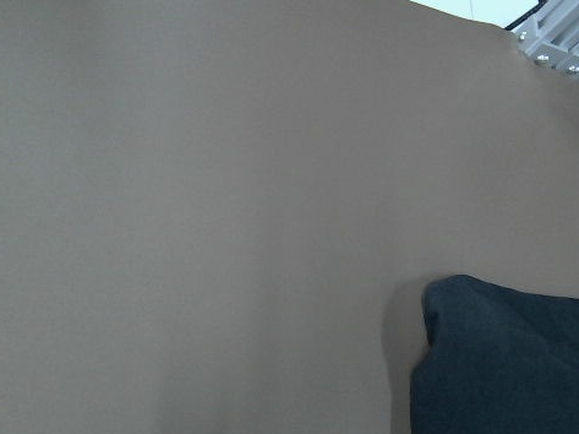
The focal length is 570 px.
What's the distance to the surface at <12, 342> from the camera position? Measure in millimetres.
270 mm
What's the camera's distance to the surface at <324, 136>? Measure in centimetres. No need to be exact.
39 cm
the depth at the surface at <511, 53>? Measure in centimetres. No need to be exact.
49 cm
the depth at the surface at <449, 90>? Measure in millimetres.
447 mm
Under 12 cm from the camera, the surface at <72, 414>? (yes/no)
No
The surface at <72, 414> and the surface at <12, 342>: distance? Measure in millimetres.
45 mm
